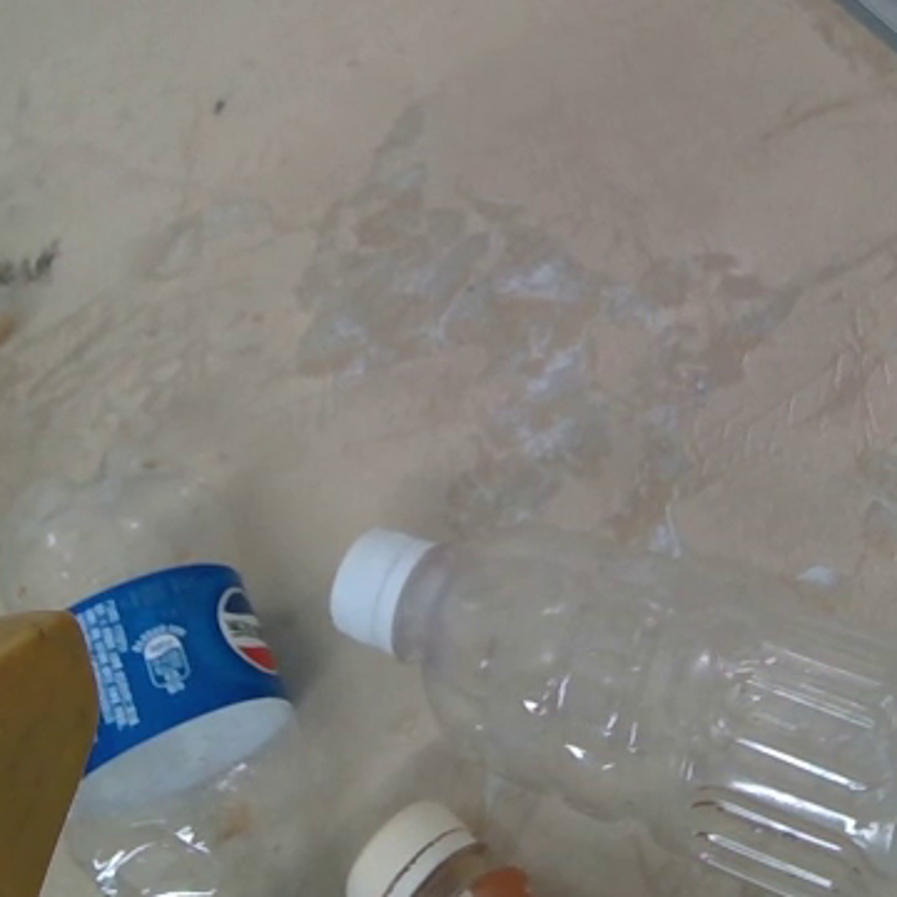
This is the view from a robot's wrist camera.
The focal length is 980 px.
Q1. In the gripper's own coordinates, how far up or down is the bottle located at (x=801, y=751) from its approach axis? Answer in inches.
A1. down 4.1 inches

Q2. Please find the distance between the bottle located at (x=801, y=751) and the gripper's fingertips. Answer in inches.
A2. 5.4 inches

